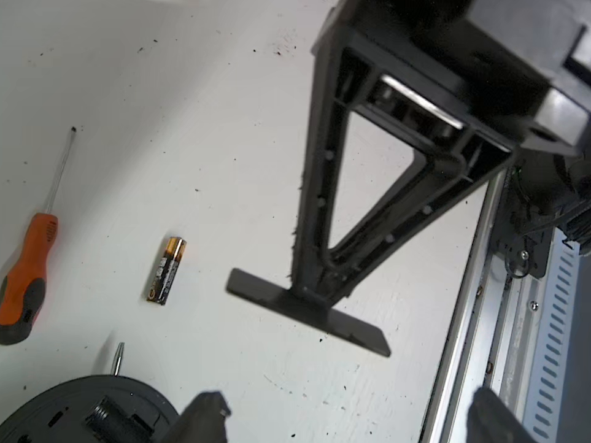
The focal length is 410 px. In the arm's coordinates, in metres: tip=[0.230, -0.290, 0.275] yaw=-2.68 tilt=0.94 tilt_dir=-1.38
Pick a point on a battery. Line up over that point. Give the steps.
Battery: at (167, 270)
Where the gripper would land: (230, 385)
Gap right in the picture ~ -0.059 m
Gap up in the picture ~ 0.077 m
Picture right, in the arm's axes = (cos(yaw), sin(yaw)) = (cos(-2.68), sin(-2.68)) = (-0.895, -0.445)
Picture up, in the arm's axes = (-sin(yaw), cos(yaw)) = (0.445, -0.895)
Move = gap right * picture right + gap up * picture up = -0.059 * (-0.895, -0.445) + 0.077 * (0.445, -0.895) = (0.087, -0.043) m
New position = tip + move = (0.230, -0.290) + (0.087, -0.043) = (0.317, -0.333) m
Distance to move = sqrt(0.087**2 + (-0.043)**2) = 0.097 m
Lined up before moving (within 0.02 m)? 0.097 >= 0.02, so no
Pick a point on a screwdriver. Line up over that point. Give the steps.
Screwdriver: at (25, 274)
Where the gripper would land: (230, 385)
Gap right in the picture ~ -0.146 m
Gap up in the picture ~ 0.065 m
Picture right, in the arm's axes = (cos(yaw), sin(yaw)) = (cos(-2.68), sin(-2.68)) = (-0.895, -0.445)
Picture up, in the arm's axes = (-sin(yaw), cos(yaw)) = (0.445, -0.895)
Move = gap right * picture right + gap up * picture up = -0.146 * (-0.895, -0.445) + 0.065 * (0.445, -0.895) = (0.160, 0.007) m
New position = tip + move = (0.230, -0.290) + (0.160, 0.007) = (0.390, -0.283) m
Distance to move = sqrt(0.160**2 + 0.007**2) = 0.160 m
Lined up before moving (within 0.02 m)? 0.160 >= 0.02, so no
